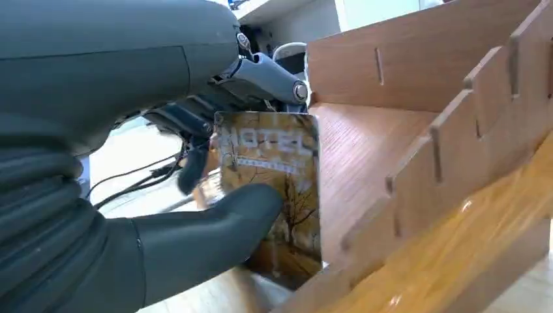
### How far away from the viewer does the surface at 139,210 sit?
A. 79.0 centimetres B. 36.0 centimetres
B. 36.0 centimetres

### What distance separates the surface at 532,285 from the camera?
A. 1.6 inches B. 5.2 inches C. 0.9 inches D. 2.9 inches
B. 5.2 inches

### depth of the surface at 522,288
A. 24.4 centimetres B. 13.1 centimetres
B. 13.1 centimetres

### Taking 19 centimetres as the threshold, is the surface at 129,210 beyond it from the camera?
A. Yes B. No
A. Yes

